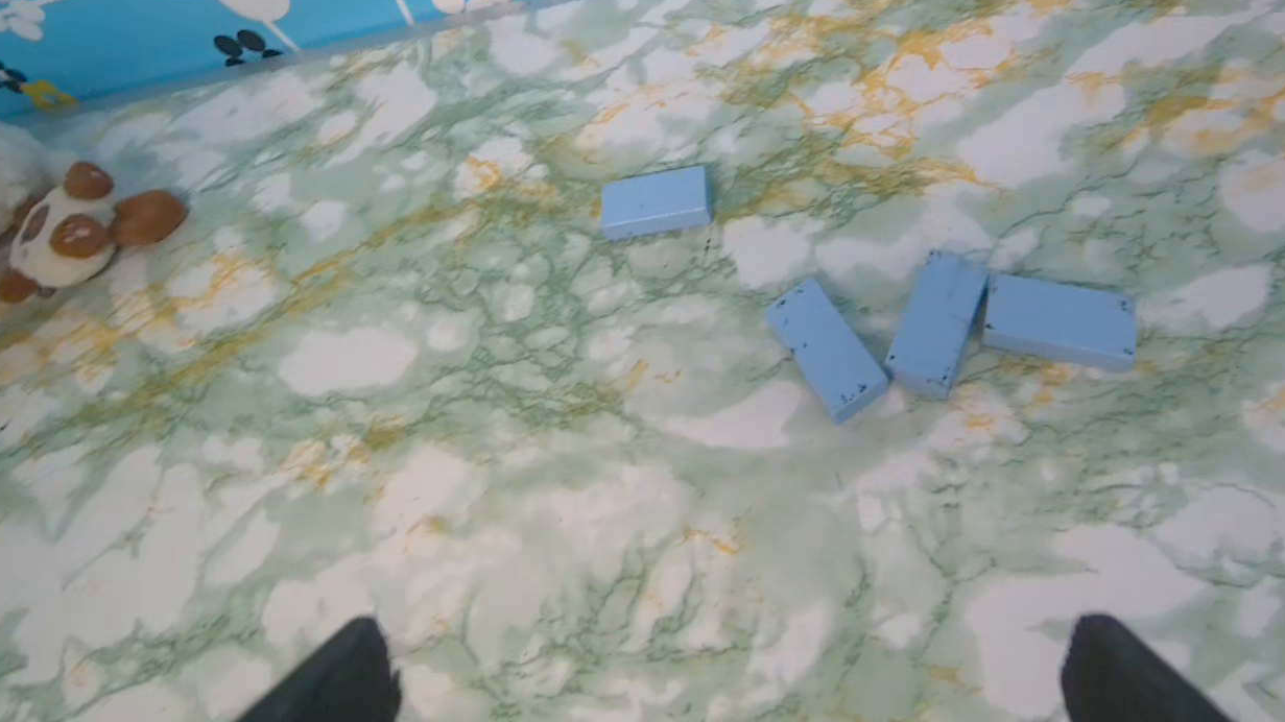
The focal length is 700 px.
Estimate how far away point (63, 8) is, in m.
0.540
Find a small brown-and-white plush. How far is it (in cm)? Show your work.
Location: (77, 225)
Opposite edges: (58, 187), (101, 269)
Span in the image = √((101 - 58)² + (269 - 187)²) = 93 px
Real span ≈ 5.9 cm
Depth = focal length × real span / span in the image = 700 × 5.9 / 93 = 44.4 cm
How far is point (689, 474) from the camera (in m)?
0.320
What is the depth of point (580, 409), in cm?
34.5
